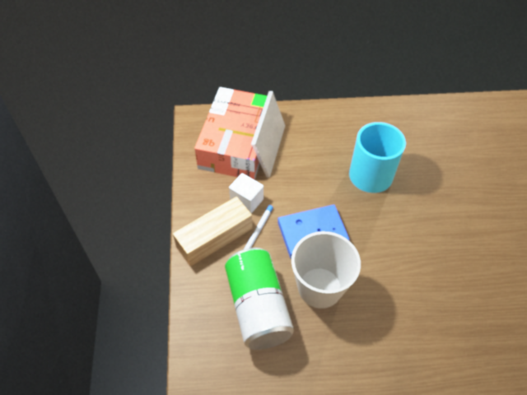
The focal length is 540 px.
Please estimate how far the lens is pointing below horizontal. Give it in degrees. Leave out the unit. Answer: 56
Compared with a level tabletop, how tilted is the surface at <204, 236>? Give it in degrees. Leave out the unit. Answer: 1
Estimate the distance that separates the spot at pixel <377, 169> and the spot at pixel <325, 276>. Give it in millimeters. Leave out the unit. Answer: 182
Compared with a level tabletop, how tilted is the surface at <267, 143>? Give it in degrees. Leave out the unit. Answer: 72
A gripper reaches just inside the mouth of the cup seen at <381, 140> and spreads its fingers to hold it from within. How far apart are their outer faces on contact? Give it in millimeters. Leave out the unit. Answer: 65
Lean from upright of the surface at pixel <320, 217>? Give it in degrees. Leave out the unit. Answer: 90
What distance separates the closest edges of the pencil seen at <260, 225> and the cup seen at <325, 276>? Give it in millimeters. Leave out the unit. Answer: 84
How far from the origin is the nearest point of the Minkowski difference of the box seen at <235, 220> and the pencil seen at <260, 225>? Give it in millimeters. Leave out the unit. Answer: 6
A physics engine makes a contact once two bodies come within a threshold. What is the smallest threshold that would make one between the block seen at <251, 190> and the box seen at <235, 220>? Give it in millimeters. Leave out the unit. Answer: 7
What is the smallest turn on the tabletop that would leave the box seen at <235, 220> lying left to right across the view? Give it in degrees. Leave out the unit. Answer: 36
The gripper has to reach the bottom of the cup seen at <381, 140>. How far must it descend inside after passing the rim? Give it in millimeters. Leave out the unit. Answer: 81
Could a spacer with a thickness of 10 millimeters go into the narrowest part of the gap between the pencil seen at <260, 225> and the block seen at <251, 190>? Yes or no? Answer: yes
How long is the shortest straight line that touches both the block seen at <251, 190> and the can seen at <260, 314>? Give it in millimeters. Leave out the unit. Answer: 91
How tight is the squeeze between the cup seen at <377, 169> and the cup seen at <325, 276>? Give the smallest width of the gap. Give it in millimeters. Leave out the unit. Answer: 143
